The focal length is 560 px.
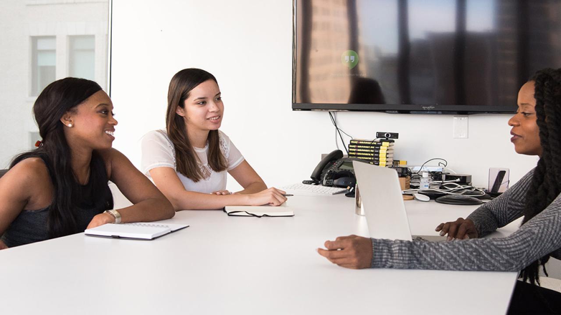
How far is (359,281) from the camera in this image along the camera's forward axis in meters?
1.13

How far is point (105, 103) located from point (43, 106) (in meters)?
0.21

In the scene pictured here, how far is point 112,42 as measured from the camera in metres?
4.05

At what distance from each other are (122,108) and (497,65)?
2534 millimetres

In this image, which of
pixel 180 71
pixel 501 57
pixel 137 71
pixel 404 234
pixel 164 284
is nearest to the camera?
pixel 164 284

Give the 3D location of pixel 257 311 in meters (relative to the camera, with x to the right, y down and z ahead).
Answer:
(-0.04, 0.26, 0.94)

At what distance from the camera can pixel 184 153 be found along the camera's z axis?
246 centimetres

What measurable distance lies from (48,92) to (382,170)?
120 cm

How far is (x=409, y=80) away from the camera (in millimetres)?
3525

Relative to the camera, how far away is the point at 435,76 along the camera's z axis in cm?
349

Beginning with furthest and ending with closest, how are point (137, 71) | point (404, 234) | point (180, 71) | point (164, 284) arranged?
point (137, 71)
point (180, 71)
point (404, 234)
point (164, 284)

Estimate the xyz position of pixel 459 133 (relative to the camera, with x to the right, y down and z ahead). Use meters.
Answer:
(1.11, -0.15, 3.49)

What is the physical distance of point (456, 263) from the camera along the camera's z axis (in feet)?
3.98

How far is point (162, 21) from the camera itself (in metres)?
3.95

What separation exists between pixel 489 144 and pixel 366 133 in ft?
2.48

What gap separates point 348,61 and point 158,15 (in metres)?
1.40

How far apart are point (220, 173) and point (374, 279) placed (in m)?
1.57

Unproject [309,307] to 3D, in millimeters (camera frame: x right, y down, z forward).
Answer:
(49, 259, 970)

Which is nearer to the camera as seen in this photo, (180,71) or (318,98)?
(180,71)

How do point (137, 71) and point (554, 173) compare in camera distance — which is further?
point (137, 71)

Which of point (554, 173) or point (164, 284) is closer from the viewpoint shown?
point (164, 284)

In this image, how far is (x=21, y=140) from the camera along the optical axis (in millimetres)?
3881

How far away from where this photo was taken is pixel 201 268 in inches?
47.8
